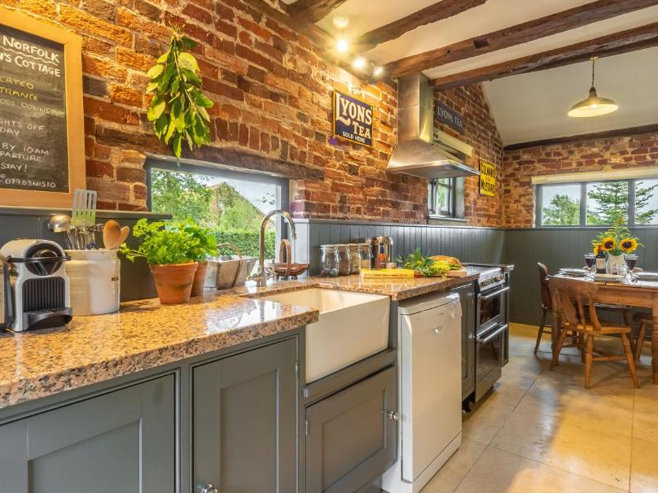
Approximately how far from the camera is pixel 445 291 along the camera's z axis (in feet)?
7.73

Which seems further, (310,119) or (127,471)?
(310,119)

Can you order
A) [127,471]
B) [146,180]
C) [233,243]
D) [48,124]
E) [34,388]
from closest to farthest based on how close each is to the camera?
1. [34,388]
2. [127,471]
3. [48,124]
4. [146,180]
5. [233,243]

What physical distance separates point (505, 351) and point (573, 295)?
722 millimetres

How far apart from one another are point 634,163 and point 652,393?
3.02 m

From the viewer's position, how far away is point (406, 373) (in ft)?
6.18

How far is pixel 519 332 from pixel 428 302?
3668 mm

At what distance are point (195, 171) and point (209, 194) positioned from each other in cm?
15

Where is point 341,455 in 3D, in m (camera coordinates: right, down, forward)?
(0.05, 0.85, 1.61)

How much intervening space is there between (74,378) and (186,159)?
127cm

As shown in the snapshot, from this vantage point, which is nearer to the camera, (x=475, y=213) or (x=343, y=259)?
(x=343, y=259)

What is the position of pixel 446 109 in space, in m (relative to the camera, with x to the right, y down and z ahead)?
(1.21, -1.42, 4.03)

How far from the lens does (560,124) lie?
5.02 metres

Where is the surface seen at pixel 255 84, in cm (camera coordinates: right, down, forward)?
(-41, -90, 214)

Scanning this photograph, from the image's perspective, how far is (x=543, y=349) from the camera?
4.28 m

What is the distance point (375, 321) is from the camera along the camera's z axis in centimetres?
178

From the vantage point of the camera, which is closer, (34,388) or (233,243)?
(34,388)

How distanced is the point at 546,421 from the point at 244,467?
2310 millimetres

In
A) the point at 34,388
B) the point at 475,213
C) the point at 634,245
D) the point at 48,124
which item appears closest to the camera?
the point at 34,388

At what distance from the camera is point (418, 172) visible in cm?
337

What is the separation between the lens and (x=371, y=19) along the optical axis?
2631 mm

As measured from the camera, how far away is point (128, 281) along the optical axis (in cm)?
156

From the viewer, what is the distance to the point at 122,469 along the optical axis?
893 millimetres
